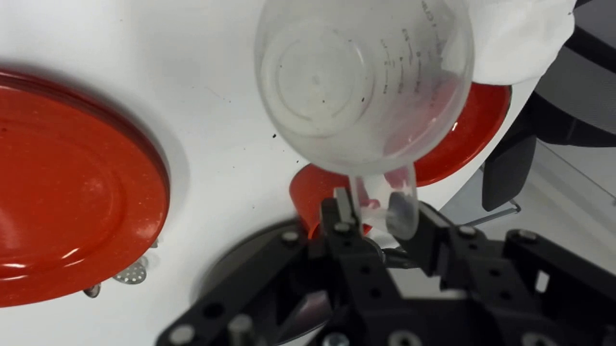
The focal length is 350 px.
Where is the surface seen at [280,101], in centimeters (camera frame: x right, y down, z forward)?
(-1.6, -4.3, 20.9)

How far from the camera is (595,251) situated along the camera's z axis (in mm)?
1287

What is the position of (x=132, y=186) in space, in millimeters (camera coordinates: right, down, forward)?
(-162, 11, 324)

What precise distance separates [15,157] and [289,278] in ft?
0.932

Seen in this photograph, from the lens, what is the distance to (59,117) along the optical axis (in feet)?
0.841

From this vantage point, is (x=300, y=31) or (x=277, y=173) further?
(x=277, y=173)

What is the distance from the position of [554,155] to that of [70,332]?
160.5 centimetres

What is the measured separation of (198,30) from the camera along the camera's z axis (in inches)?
11.03

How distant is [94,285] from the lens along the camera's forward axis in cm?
38.7

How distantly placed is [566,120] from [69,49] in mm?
700

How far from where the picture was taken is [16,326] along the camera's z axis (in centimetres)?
42.8

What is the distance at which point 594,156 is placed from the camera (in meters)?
1.291

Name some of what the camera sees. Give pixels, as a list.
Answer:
- transparent jar (332,81)

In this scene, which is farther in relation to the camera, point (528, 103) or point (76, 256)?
point (528, 103)

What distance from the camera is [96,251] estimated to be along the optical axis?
14.43 inches

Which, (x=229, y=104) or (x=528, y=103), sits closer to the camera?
(x=229, y=104)

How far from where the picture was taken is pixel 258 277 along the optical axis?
101 mm

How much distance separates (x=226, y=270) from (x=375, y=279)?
0.422 m
